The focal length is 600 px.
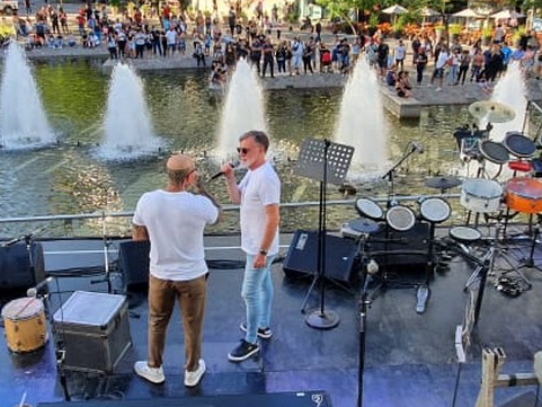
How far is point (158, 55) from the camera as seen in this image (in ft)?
80.5

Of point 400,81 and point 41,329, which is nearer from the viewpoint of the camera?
point 41,329

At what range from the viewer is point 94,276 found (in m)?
6.70

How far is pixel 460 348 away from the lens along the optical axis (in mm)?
4648

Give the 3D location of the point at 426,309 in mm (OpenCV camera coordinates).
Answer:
(1559, 1073, 6198)

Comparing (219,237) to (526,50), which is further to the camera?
(526,50)

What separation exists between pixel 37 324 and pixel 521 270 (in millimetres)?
5276

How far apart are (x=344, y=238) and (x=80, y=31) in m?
25.6

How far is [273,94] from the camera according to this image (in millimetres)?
19727

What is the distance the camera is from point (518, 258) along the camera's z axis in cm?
740

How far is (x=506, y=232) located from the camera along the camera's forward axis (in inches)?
320

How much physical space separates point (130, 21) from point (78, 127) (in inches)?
529

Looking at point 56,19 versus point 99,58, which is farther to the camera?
point 56,19

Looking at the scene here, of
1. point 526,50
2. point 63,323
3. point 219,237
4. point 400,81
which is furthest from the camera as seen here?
point 526,50

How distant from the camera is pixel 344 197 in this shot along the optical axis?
1141 cm

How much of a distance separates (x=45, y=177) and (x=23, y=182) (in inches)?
19.1

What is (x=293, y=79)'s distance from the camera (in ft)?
69.5

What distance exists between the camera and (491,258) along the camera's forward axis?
6.29 meters

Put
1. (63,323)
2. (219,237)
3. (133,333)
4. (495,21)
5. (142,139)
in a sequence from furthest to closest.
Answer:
1. (495,21)
2. (142,139)
3. (219,237)
4. (133,333)
5. (63,323)

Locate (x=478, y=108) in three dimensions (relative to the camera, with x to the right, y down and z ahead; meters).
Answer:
(3.13, -1.44, 9.33)

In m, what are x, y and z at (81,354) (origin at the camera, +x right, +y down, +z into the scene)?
(-1.54, 1.22, 4.81)

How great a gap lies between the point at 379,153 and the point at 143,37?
1359cm

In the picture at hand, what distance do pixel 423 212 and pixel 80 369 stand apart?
139 inches
